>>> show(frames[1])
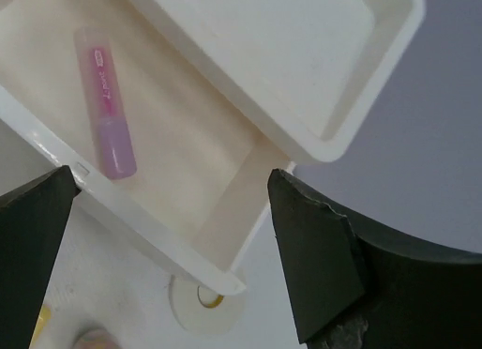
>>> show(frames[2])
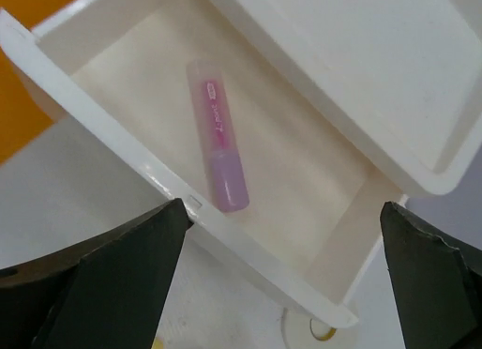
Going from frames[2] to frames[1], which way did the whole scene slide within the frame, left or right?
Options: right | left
left
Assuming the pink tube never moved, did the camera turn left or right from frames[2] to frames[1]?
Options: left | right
right
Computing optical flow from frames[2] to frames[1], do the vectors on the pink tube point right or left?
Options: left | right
left
